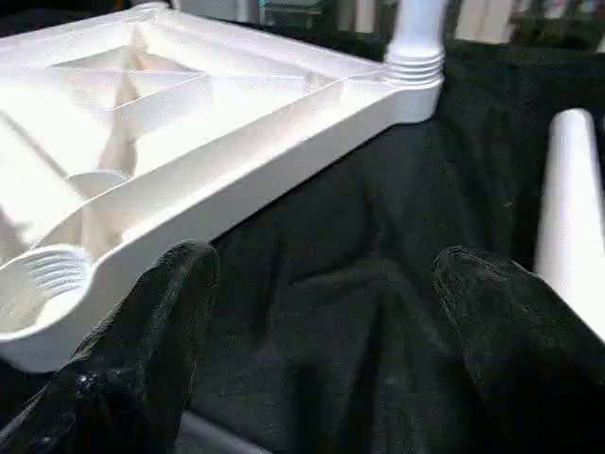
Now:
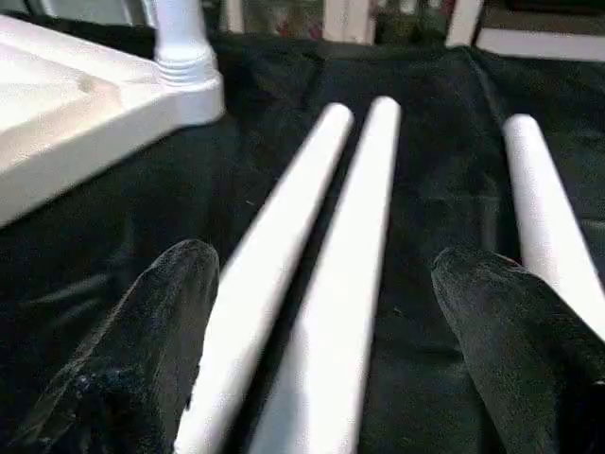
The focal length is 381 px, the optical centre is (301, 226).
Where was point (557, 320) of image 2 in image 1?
on the gripper
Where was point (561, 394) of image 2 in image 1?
on the gripper
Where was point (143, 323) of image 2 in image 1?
on the gripper
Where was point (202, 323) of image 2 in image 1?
on the gripper
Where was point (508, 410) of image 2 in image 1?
on the gripper
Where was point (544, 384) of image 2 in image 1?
on the gripper
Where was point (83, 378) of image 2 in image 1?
on the gripper
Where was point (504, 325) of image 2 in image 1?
on the gripper
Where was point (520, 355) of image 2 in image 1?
on the gripper
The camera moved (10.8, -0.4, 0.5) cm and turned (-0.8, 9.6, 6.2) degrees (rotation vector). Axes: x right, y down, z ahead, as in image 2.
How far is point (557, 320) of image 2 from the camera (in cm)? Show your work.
Same point in image 1: it moves with the camera, so can't triangulate
Depth ≈ 6.4 cm
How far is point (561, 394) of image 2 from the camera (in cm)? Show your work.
Same point in image 1: it moves with the camera, so can't triangulate
Depth ≈ 5.8 cm
